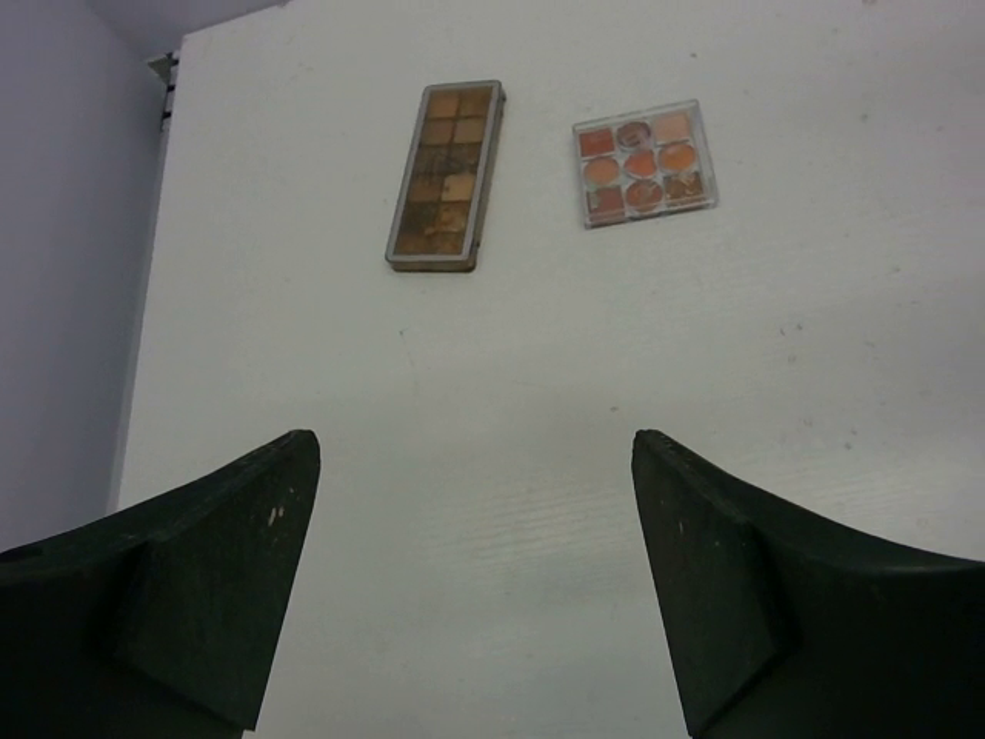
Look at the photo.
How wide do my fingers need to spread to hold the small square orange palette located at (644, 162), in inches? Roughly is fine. Roughly 3in.
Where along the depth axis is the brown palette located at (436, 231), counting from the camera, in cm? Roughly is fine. Estimated at 34cm.
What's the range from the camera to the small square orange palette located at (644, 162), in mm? I'd estimate 328mm.
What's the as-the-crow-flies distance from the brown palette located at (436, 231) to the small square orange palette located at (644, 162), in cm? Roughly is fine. 12cm
